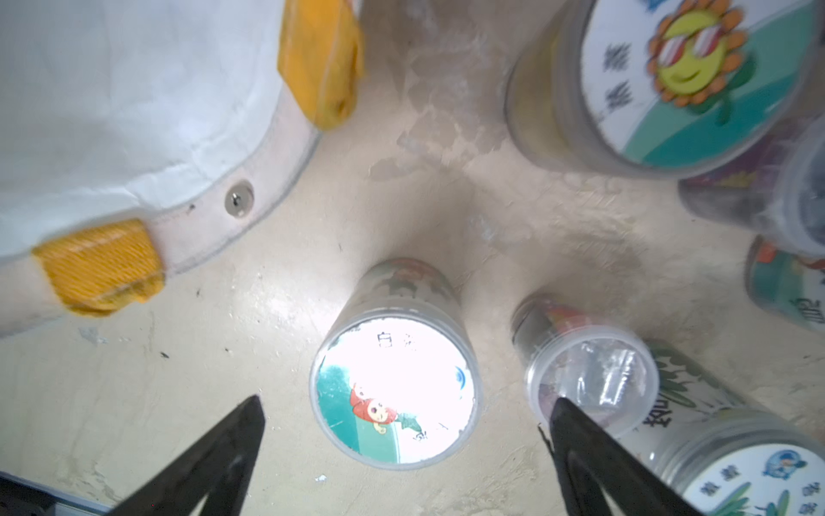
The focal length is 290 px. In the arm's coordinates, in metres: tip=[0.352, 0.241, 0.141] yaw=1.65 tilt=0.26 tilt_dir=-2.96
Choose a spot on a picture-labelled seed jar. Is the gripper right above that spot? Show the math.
Picture-labelled seed jar: at (393, 377)
Going straight down, the gripper lands at: (412, 352)
Gap right in the picture ≈ -0.009 m
Gap up in the picture ≈ -0.011 m
Picture right, in the arm's axes = (cos(yaw), sin(yaw)) = (cos(1.65), sin(1.65)) = (-0.079, 0.997)
Picture up, in the arm's axes = (-sin(yaw), cos(yaw)) = (-0.997, -0.079)
Move = gap right × picture right + gap up × picture up = -0.009 × (-0.079, 0.997) + (-0.011) × (-0.997, -0.079) = (0.012, -0.008) m
Target = tip + move = (0.352, 0.241) + (0.012, -0.008) = (0.364, 0.233) m
Length of the move = √(0.012² + (-0.008)²) = 0.014 m
Lined up (within 0.02 m)? 0.014 < 0.02, so yes
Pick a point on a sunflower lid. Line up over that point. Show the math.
Sunflower lid: at (694, 70)
Going straight down, the gripper lands at: (412, 352)
Gap right in the picture ≈ 0.098 m
Gap up in the picture ≈ 0.109 m
Picture right, in the arm's axes = (cos(yaw), sin(yaw)) = (cos(1.65), sin(1.65)) = (-0.079, 0.997)
Picture up, in the arm's axes = (-sin(yaw), cos(yaw)) = (-0.997, -0.079)
Move = gap right × picture right + gap up × picture up = 0.098 × (-0.079, 0.997) + 0.109 × (-0.997, -0.079) = (-0.116, 0.089) m
Target = tip + move = (0.352, 0.241) + (-0.116, 0.089) = (0.236, 0.330) m
Length of the move = √((-0.116)² + 0.089²) = 0.146 m
Already lined up (within 0.02 m)? 0.146 ≥ 0.02, so no
